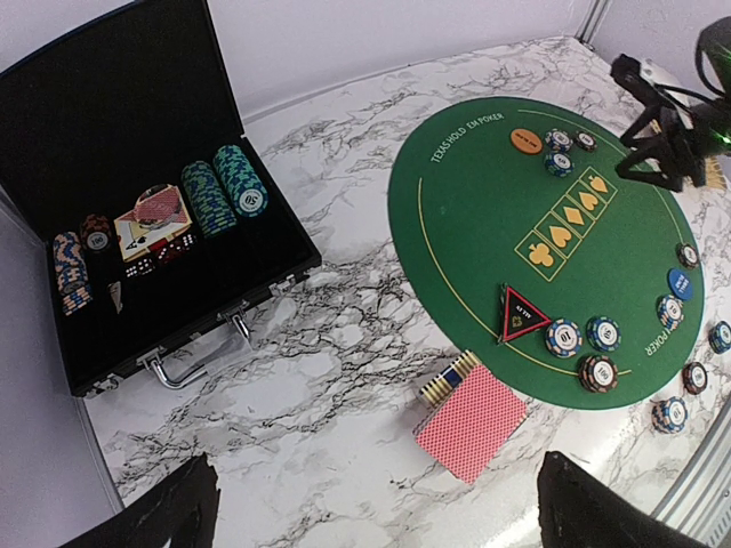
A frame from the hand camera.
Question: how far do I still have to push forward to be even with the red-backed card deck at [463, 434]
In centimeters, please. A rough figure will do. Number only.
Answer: 16

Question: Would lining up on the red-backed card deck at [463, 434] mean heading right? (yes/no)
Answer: Yes

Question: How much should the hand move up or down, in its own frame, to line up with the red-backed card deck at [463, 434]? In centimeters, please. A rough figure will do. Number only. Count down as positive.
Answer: 16

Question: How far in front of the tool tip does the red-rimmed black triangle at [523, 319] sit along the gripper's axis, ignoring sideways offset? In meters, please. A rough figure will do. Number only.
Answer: 0.26

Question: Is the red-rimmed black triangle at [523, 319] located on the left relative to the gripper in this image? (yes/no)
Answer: No

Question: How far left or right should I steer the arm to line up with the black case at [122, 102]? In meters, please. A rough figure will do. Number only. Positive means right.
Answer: -0.27

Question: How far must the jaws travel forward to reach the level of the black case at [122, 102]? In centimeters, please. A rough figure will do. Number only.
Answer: 31

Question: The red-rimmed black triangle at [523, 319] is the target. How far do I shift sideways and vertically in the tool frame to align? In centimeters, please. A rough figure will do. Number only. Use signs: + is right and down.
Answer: (15, 11)

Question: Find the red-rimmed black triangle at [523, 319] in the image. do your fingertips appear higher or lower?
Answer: Lower

